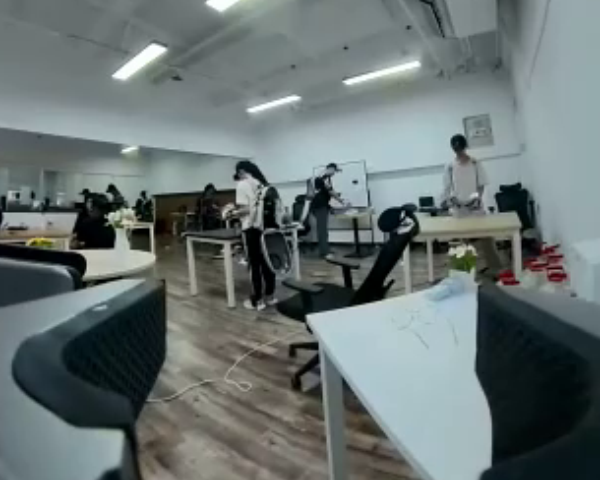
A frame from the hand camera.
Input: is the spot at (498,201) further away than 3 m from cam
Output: Yes.
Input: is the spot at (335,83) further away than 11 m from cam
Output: No.
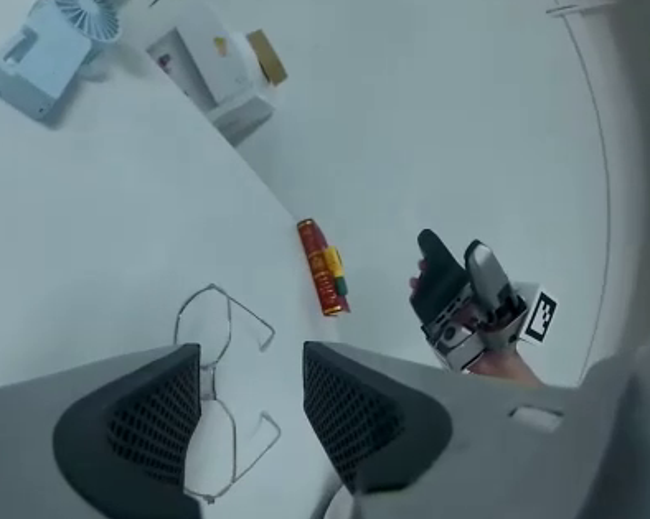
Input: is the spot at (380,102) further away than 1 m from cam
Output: No.
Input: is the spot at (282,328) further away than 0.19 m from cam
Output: Yes.
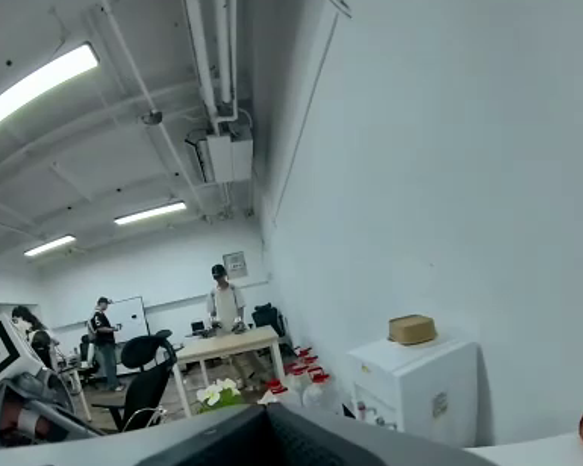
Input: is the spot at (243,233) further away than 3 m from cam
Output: Yes.
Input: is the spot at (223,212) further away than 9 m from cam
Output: No.
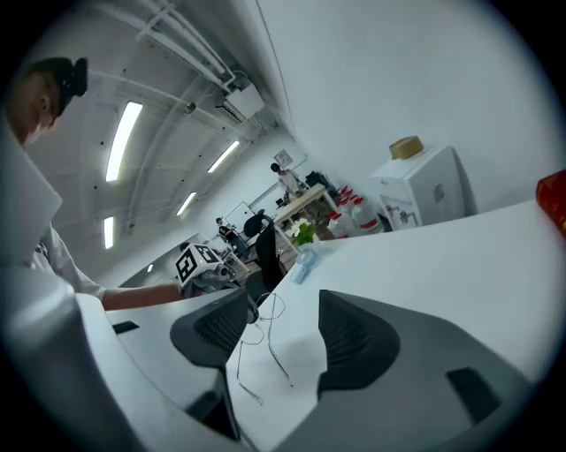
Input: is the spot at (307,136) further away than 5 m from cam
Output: No.
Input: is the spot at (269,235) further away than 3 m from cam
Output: No.
